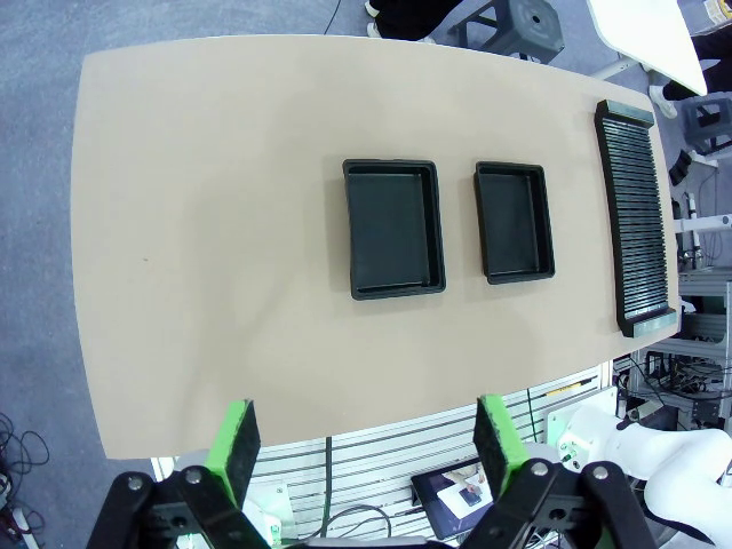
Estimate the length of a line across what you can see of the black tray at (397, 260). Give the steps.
Real size ~ 12.8 cm
Edge pixels: (351, 230), (440, 224)
Size in the image = sqrt((440 - 351)**2 + (230 - 224)**2) = 89 px
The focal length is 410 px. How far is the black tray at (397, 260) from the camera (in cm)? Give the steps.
Distance = focal length * real size / size in the image = 410 * 12.8 / 89 = 59.0 cm
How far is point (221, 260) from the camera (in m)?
0.520
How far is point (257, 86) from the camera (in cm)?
52.9
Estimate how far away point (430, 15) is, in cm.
122.2
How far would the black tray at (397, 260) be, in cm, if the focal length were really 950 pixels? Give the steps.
Distance = focal length * real size / size in the image = 950 * 12.8 / 89 = 136.6 cm
